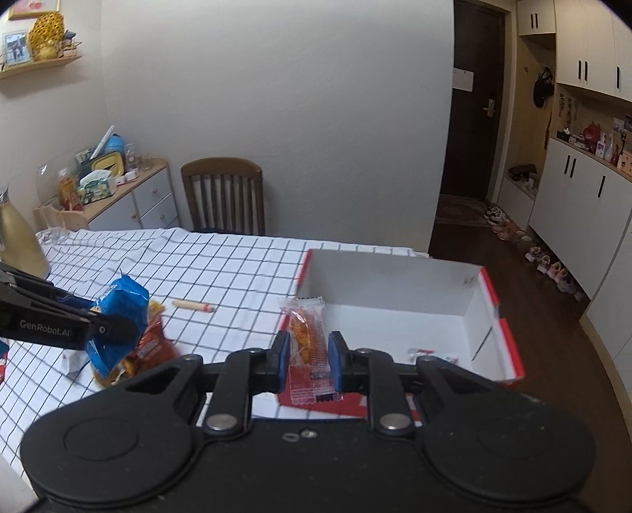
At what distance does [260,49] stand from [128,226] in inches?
35.85

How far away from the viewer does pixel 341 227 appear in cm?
140.1

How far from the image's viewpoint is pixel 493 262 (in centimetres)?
189.6

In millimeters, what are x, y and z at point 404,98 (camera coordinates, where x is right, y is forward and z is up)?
(387, 1019, 702)

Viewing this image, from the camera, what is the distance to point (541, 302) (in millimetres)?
1522

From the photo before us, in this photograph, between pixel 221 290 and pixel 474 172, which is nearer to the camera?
pixel 221 290

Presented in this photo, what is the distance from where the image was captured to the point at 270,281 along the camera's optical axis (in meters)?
0.560

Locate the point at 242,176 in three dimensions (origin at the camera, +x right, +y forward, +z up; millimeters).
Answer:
(-289, 1189, 396)

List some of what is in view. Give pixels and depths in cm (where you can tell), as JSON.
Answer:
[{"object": "red box", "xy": [490, 328], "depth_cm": 34.5}, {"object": "clear orange-snack sachet", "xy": [307, 347]}]

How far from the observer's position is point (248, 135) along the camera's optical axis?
3.879ft

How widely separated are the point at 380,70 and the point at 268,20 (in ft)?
1.688

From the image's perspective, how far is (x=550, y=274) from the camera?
1679 millimetres

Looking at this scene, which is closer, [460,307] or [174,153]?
[460,307]

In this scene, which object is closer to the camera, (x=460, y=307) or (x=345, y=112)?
(x=460, y=307)

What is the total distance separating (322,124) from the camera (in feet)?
3.707

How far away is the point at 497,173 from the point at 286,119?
2.442m

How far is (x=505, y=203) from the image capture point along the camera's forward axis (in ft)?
7.903

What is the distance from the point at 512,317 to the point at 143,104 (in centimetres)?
232.5
